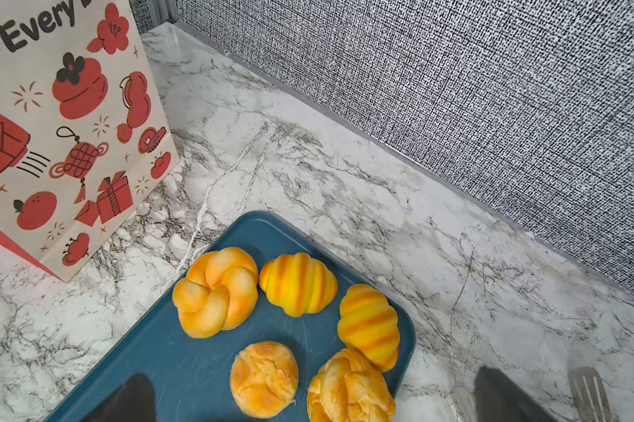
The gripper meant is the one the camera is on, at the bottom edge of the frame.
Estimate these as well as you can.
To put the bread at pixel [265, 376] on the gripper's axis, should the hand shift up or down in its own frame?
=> down
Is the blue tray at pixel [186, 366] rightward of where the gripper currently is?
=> no
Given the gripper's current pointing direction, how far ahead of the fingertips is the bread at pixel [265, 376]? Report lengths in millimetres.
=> 157 mm
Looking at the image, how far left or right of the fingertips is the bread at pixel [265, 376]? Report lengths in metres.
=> 0.049 m to the left
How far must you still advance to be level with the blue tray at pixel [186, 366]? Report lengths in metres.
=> 0.181 m
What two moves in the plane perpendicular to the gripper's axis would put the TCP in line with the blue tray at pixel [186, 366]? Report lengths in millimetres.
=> 138 mm to the left / 212 mm down
